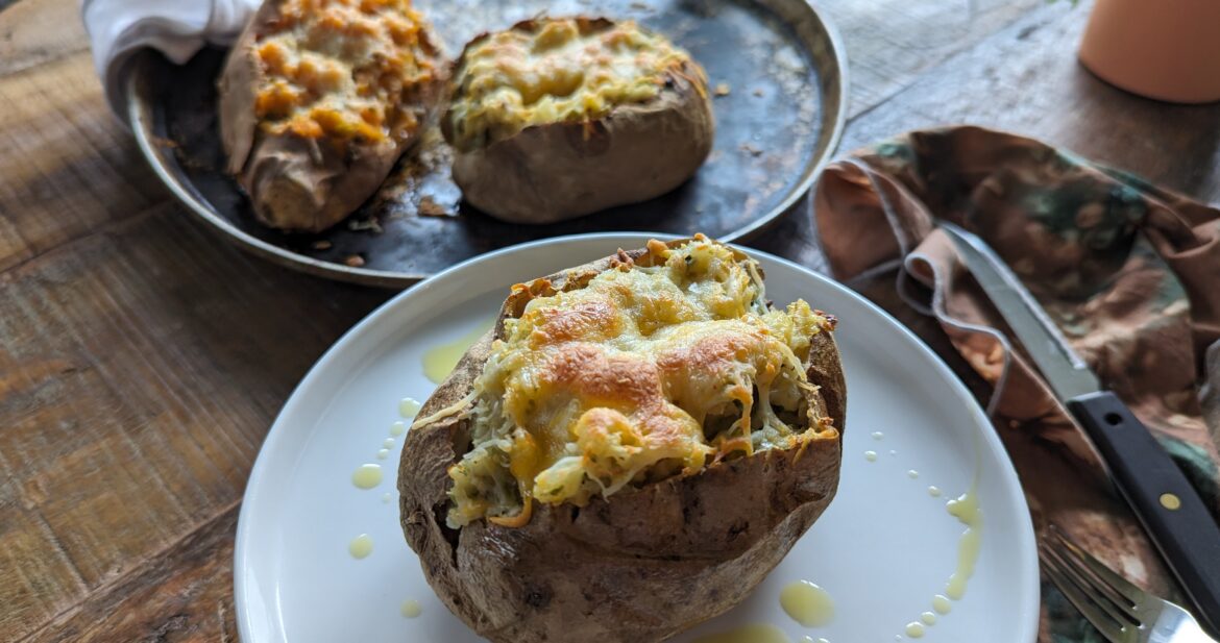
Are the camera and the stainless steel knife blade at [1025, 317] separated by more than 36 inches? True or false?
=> false
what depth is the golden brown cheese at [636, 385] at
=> approx. 12.0 inches
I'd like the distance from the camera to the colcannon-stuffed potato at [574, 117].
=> approx. 17.4 inches
